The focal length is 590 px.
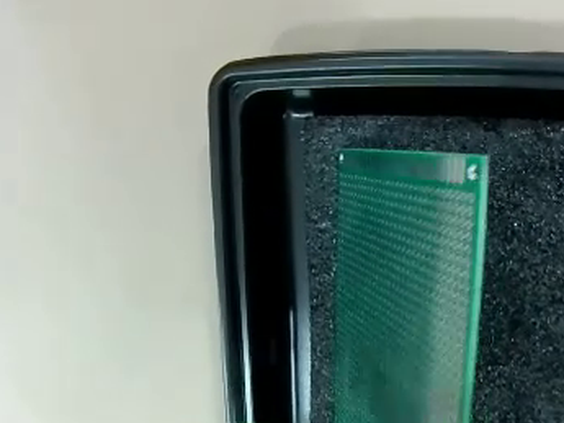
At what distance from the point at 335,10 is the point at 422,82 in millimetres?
50

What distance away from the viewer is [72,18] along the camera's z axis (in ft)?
0.737

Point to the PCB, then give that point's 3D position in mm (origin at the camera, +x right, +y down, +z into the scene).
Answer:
(406, 366), at (28, 35, 130)

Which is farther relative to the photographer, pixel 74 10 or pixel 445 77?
pixel 74 10

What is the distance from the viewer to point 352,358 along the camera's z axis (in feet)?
0.563

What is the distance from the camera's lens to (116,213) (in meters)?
0.225

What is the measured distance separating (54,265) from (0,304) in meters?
0.045

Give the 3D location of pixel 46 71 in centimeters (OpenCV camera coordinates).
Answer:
(-9.9, -6.1, 23.2)

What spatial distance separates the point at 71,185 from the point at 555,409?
19.9 cm

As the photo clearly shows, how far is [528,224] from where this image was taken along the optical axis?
15.9 cm

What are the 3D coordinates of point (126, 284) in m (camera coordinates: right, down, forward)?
(-0.062, 0.028, 0.227)

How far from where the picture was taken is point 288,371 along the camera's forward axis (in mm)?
196

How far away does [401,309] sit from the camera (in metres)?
0.132

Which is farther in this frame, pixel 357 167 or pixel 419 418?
pixel 357 167

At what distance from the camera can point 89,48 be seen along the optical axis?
22.3 cm

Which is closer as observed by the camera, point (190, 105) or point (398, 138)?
point (398, 138)

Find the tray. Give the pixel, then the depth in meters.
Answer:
(237, 302), 0.178 meters

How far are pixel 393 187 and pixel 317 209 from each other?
51mm

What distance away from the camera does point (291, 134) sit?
187mm
